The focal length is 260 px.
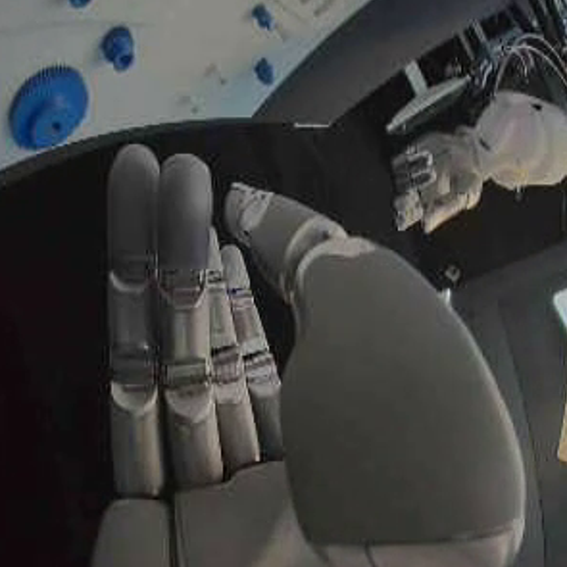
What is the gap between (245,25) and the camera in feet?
0.679

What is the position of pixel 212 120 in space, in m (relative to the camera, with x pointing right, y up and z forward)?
(-0.105, 0.189, 0.343)

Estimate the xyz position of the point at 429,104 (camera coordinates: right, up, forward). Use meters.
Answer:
(0.866, 0.898, 1.287)

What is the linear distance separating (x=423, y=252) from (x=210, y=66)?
3.062m

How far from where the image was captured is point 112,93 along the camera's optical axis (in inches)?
6.96

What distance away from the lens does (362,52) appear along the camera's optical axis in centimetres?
38.8

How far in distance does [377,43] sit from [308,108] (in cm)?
19.5

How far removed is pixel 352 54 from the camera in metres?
0.380

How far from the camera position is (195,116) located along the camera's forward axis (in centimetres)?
30.2

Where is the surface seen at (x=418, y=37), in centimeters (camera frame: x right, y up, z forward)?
(26.6, 41.9, 40.4)

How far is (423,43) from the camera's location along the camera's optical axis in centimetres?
44.1

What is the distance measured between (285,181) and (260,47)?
769 mm

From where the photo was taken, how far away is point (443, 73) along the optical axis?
4.083ft

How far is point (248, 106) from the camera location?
1.217 feet

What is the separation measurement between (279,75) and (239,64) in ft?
0.314

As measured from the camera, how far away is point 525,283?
180.4 cm
